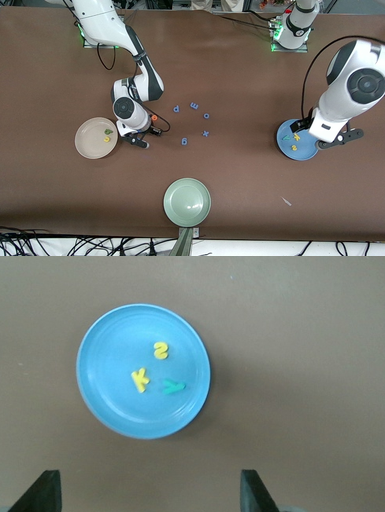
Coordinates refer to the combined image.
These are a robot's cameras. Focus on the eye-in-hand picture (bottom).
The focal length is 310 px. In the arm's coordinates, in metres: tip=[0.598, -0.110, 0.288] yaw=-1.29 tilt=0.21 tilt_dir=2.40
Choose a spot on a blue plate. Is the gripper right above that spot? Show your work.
Blue plate: pixel (98, 338)
Where the gripper would land: (198, 367)
Gap right in the image: about -0.148 m
Gap up in the image: about 0.040 m
Image right, in the arm's axes = (cos(yaw), sin(yaw)) = (cos(-1.29), sin(-1.29)) = (0.277, -0.961)
Image up, in the arm's axes = (-sin(yaw), cos(yaw)) = (0.961, 0.277)
Move = gap right * image right + gap up * image up = -0.148 * (0.277, -0.961) + 0.040 * (0.961, 0.277) = (-0.003, 0.153) m
New position = tip + move = (0.598, -0.110) + (-0.003, 0.153) = (0.595, 0.043) m
Length of the move = sqrt((-0.003)^2 + 0.153^2) = 0.153 m
Lined up (within 0.02 m)? 0.153 >= 0.02, so no
